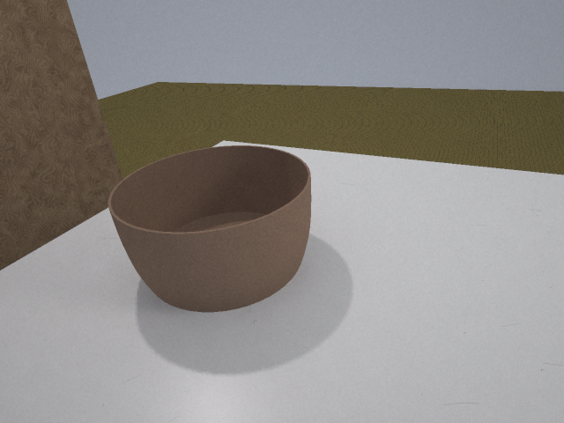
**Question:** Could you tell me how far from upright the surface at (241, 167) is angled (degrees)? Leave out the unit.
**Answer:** 2

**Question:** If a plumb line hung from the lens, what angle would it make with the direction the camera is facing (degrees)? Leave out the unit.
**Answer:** 60

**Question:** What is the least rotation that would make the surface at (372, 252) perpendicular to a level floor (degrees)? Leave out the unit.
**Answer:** 90

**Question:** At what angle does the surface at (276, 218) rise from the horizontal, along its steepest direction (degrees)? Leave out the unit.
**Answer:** 90

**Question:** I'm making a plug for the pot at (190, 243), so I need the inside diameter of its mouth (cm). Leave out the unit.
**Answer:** 16.3

